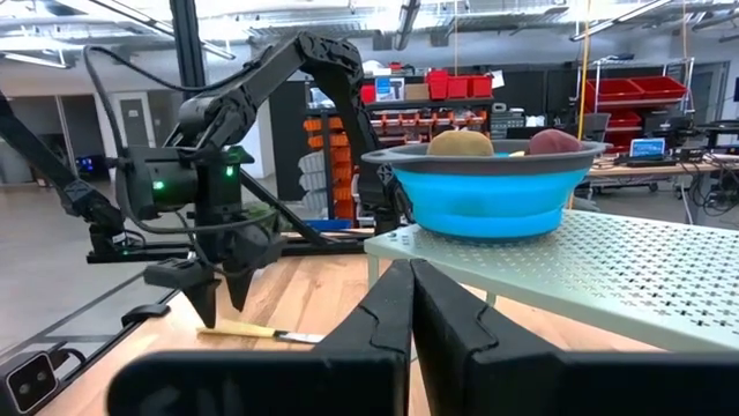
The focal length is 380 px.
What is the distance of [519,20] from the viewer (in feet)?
15.73

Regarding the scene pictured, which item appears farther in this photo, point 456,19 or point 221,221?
point 456,19

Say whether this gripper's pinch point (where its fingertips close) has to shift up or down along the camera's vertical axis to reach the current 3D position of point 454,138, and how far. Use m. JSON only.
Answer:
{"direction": "up", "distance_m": 0.087}

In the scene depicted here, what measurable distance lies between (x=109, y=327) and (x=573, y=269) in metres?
2.58

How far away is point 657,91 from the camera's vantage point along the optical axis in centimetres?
421.4

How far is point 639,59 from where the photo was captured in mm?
4715

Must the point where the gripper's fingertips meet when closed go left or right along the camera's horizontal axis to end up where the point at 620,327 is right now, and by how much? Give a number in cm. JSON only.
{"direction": "right", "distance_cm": 12.9}

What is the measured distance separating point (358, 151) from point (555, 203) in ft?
1.38

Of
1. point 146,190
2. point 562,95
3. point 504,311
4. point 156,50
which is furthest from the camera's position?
point 156,50

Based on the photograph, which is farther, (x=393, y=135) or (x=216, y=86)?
(x=393, y=135)

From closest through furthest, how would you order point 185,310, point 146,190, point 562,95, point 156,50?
point 146,190 < point 185,310 < point 562,95 < point 156,50

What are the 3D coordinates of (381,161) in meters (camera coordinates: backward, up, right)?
(-0.308, 0.040, 0.009)

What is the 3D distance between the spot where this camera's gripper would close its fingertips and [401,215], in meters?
0.65

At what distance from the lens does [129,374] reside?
0.117 feet

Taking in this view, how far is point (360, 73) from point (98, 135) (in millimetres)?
5593

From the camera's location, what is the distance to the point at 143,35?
472.1 centimetres

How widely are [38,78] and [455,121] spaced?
5.45 metres

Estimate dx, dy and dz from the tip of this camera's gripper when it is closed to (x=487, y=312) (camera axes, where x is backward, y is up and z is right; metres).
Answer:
(0.038, -0.001, 0.012)

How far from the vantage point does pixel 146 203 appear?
1.206 feet

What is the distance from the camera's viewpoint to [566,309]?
22.9cm

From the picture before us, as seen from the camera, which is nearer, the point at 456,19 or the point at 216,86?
the point at 216,86

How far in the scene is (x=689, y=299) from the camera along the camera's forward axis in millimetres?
221

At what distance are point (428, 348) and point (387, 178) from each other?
653 millimetres

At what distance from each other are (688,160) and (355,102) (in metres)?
2.59

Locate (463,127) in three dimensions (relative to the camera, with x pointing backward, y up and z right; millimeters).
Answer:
(-2277, 499, 562)

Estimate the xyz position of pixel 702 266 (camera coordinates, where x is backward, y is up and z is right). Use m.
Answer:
(-0.267, -0.040, 0.238)

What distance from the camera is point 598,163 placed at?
2389 mm
